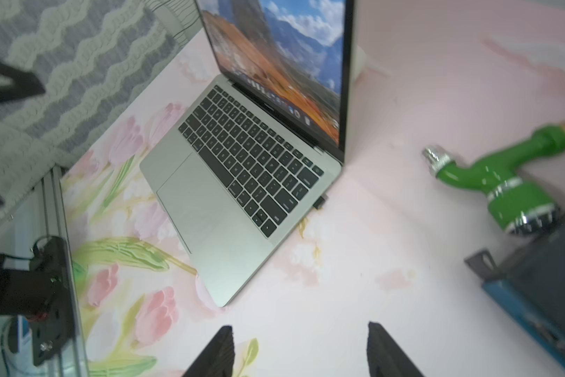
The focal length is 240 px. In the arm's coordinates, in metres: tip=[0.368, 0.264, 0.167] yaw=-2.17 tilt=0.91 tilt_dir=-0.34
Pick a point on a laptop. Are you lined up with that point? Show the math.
Laptop: pixel (242, 167)
Where the gripper would land, going straight down: (348, 323)
Gap right in the picture ≈ -0.134 m
Gap up in the picture ≈ 0.185 m
Picture right, in the arm's axes = (cos(yaw), sin(yaw)) = (cos(-2.17), sin(-2.17)) = (-0.564, -0.826)
Picture up, in the arm's axes = (-sin(yaw), cos(yaw)) = (0.826, -0.564)
Move = gap right × picture right + gap up × picture up = -0.134 × (-0.564, -0.826) + 0.185 × (0.826, -0.564) = (0.228, 0.006) m
Target = tip + move = (0.368, 0.264) + (0.228, 0.006) = (0.596, 0.270) m
Length of the move = √(0.228² + 0.006²) = 0.228 m
Lined up (within 0.02 m)? 0.228 ≥ 0.02, so no
